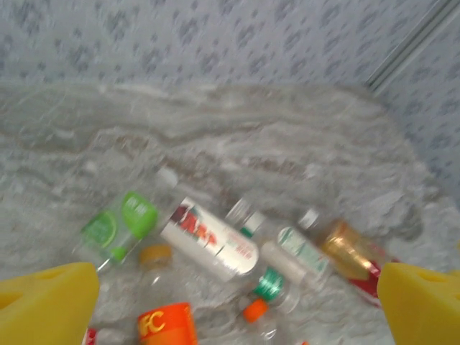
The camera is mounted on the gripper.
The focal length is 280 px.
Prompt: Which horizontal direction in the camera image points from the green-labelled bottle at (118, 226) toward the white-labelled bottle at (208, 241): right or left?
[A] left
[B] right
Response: [B] right

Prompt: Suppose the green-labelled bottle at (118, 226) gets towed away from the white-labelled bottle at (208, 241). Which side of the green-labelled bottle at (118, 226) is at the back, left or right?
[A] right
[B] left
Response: [A] right

